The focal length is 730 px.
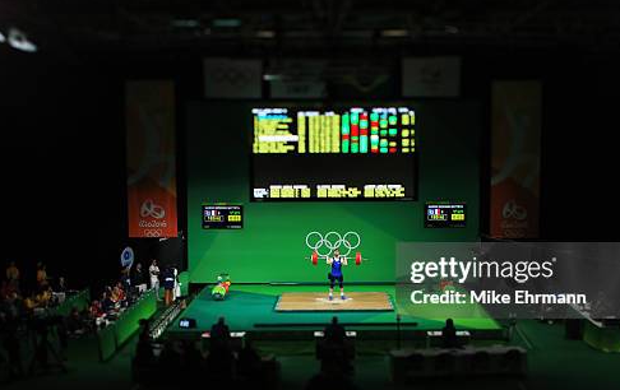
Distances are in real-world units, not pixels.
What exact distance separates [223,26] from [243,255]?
6364mm

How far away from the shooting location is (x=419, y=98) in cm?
1701

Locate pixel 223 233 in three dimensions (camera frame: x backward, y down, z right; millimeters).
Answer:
(-17809, 949, -2101)

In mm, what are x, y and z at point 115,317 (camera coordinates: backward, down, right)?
(-14101, 2372, -3749)

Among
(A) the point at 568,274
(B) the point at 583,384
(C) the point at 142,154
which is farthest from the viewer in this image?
(C) the point at 142,154

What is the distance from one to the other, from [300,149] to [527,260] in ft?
18.2

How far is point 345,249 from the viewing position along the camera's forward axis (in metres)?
17.7

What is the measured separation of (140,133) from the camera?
1717 cm

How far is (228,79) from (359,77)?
6.33 m

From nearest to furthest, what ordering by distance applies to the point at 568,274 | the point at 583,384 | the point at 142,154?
1. the point at 583,384
2. the point at 568,274
3. the point at 142,154

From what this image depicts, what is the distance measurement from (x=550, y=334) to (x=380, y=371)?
4068 mm

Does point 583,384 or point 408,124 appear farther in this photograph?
point 408,124

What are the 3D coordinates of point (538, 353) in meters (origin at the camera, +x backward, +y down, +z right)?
(-12.48, 2.74, 3.96)

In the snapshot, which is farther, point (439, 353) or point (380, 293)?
point (380, 293)

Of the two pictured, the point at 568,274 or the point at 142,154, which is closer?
the point at 568,274

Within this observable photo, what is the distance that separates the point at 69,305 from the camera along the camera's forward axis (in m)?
14.7

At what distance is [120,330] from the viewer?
1304cm

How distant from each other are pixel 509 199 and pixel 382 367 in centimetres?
688

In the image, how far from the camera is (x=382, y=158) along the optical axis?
54.8 feet

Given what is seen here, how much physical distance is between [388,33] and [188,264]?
7521mm

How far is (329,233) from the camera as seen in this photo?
1772cm

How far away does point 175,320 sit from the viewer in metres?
14.5

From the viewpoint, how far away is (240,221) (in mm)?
17693
